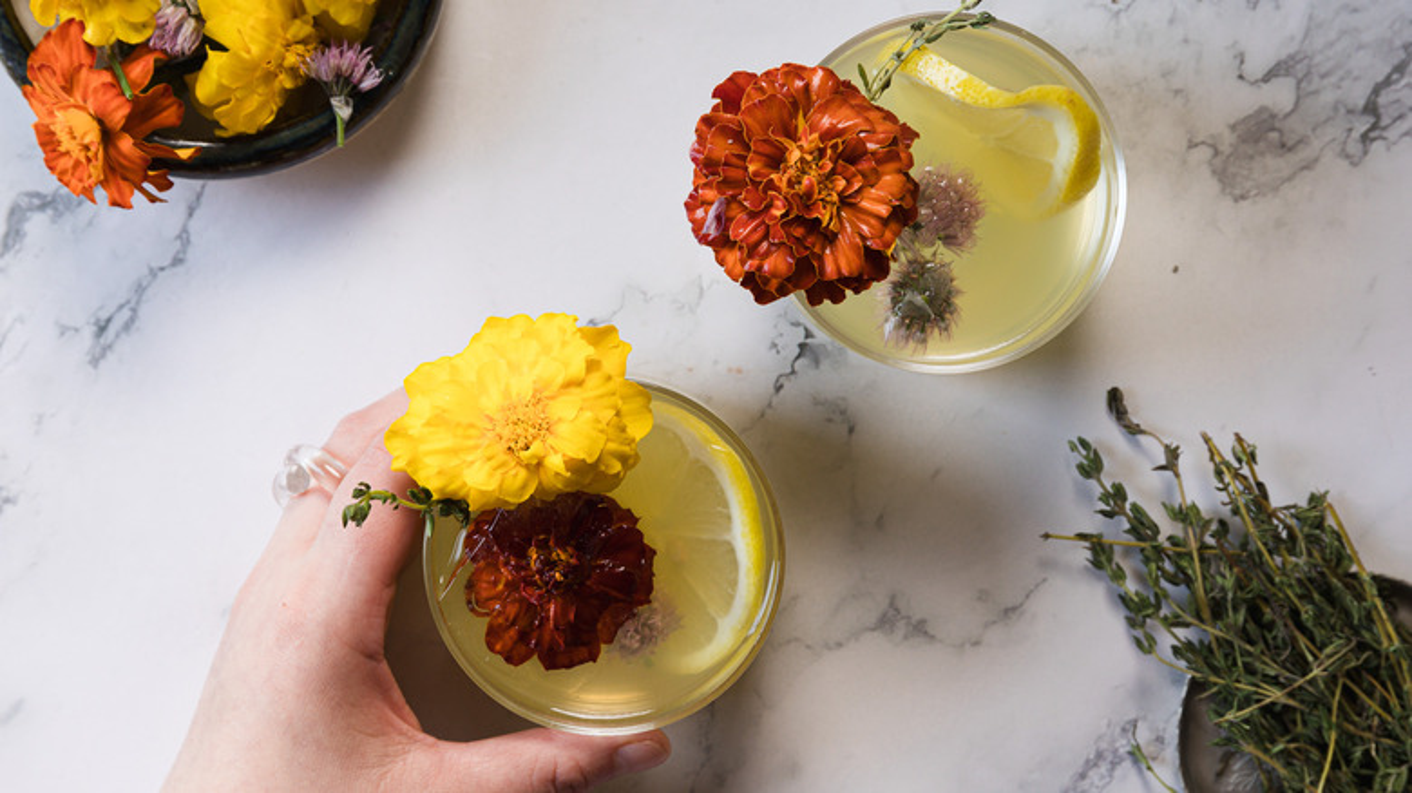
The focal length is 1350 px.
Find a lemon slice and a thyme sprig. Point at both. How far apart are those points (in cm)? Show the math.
Lemon slice: at (699, 538), depth ≈ 36.7 cm
Thyme sprig: at (404, 502), depth ≈ 30.2 cm
Difference across the image ≈ 6.7 cm
Depth difference = 36.7 − 30.2 = 6.5 cm
Distance = √(difference across the image² + depth difference²) = √(6.7² + 6.5²) = 9.3 cm
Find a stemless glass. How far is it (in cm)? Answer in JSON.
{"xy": [676, 589], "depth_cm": 36.3}
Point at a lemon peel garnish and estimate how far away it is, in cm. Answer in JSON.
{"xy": [1025, 129], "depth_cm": 36.7}
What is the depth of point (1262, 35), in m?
0.418
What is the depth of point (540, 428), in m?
0.301
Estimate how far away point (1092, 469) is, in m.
0.408
